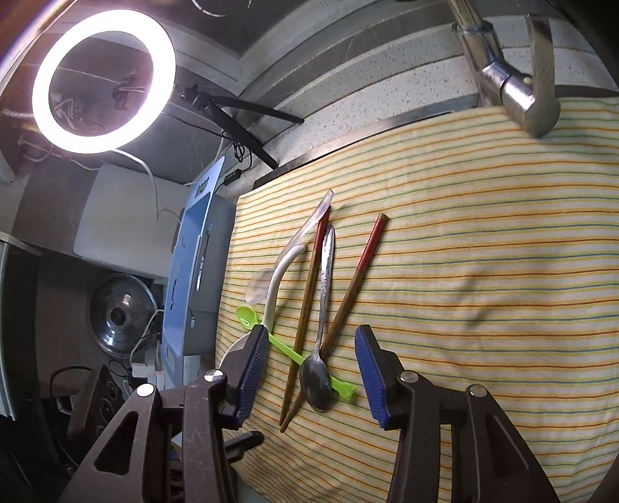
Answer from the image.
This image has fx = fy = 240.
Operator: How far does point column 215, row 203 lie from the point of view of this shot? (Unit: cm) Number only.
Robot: 33.7
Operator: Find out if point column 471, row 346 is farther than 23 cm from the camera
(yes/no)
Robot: no
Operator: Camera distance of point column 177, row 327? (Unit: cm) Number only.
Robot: 42.7
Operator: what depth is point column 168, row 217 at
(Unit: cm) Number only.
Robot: 59.2
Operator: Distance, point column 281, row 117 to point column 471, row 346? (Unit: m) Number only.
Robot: 0.411
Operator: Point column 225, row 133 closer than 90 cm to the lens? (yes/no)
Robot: yes
